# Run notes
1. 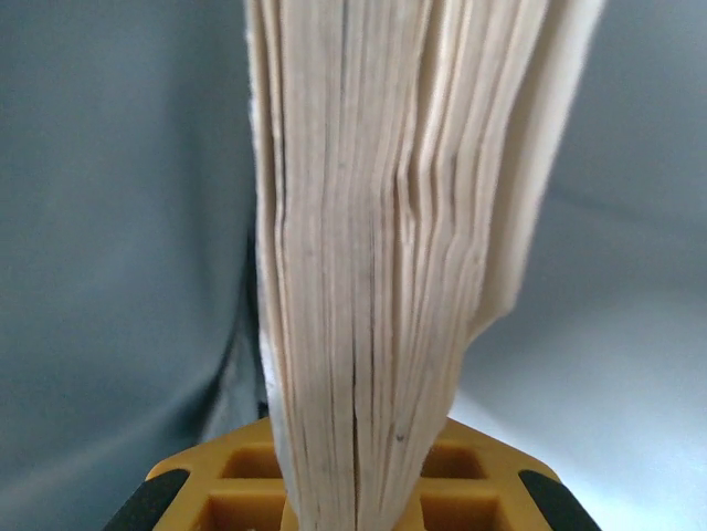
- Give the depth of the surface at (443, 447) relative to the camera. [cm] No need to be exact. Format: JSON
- {"result_cm": 7}
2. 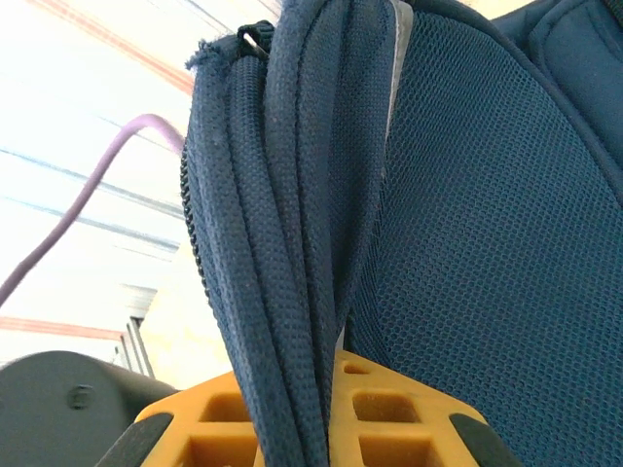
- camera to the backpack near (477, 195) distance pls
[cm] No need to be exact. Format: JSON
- {"result_cm": 14}
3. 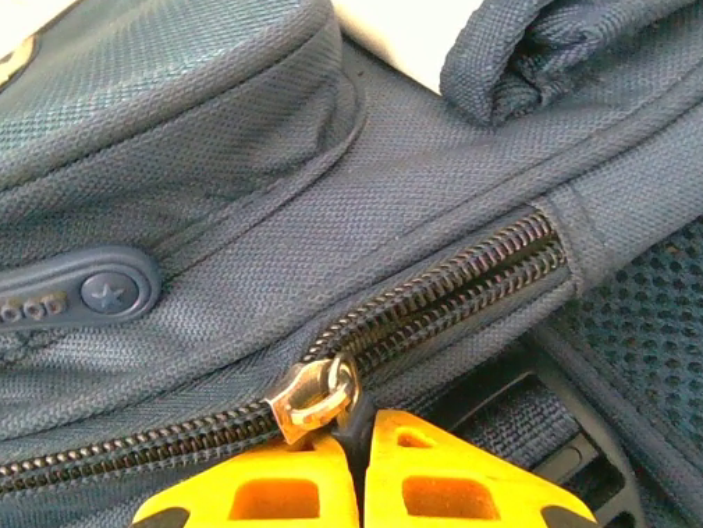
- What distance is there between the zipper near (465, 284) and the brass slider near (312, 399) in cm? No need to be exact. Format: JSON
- {"result_cm": 3}
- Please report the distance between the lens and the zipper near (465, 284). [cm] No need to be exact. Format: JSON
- {"result_cm": 9}
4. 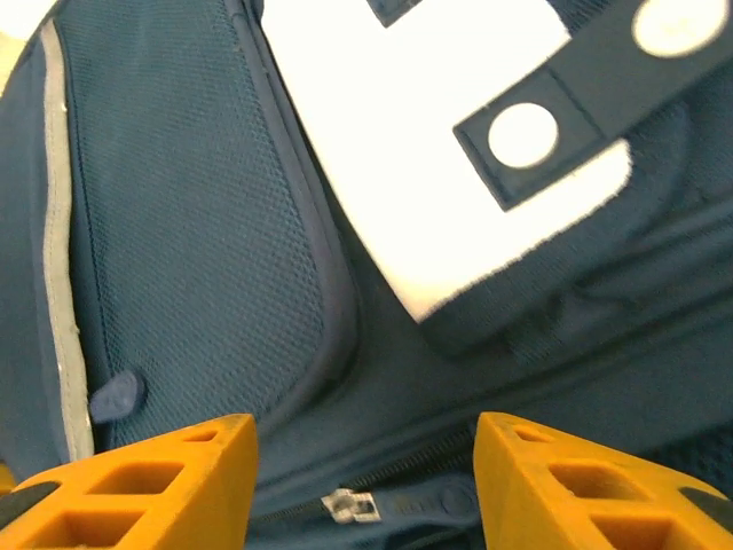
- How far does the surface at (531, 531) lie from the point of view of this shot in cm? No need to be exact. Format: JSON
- {"result_cm": 6}
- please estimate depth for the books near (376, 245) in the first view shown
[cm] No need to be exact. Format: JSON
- {"result_cm": 6}
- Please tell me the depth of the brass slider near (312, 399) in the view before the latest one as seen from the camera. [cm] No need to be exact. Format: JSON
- {"result_cm": 8}
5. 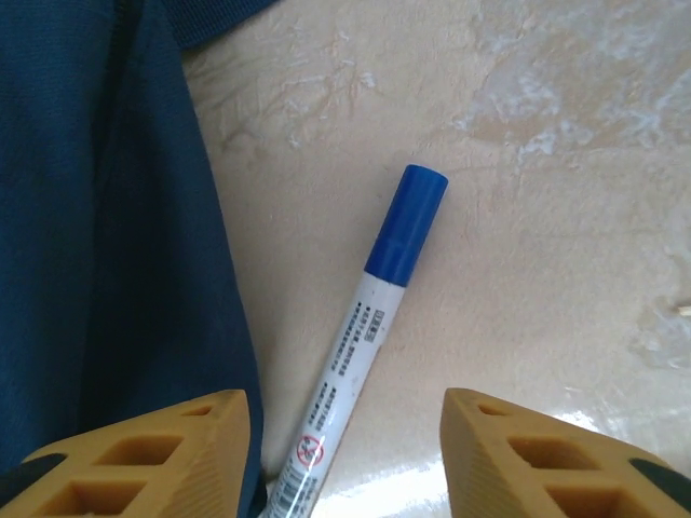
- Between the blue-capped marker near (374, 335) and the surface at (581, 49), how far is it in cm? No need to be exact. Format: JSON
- {"result_cm": 11}
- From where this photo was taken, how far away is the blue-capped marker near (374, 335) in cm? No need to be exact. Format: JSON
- {"result_cm": 12}
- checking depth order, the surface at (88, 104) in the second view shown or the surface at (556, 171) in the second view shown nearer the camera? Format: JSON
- {"result": "surface at (556, 171) in the second view shown"}
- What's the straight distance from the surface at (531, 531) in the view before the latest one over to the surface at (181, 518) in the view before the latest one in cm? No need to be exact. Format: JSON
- {"result_cm": 5}
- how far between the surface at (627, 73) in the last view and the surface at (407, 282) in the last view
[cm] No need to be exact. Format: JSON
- {"result_cm": 9}
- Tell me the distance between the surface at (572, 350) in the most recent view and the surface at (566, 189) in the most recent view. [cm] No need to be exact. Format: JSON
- {"result_cm": 5}
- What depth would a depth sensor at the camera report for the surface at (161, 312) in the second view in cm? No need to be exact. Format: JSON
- {"result_cm": 72}
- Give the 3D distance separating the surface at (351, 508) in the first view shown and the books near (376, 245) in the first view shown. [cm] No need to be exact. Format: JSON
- {"result_cm": 4}
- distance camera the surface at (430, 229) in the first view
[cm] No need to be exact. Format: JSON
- {"result_cm": 6}
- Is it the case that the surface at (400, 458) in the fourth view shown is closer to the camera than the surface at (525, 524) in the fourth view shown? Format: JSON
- {"result": false}
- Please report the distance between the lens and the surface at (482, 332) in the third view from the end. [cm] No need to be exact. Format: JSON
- {"result_cm": 10}
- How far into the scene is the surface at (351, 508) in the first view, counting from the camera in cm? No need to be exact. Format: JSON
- {"result_cm": 6}
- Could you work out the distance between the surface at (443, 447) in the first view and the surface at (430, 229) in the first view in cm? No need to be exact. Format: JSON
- {"result_cm": 4}
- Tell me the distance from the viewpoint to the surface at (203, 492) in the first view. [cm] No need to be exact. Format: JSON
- {"result_cm": 6}
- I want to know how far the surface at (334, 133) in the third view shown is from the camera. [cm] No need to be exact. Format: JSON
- {"result_cm": 11}
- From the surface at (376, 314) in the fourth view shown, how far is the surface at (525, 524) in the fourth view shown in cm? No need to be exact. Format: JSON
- {"result_cm": 7}
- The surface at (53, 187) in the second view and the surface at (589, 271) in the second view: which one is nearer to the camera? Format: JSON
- {"result": "surface at (589, 271) in the second view"}
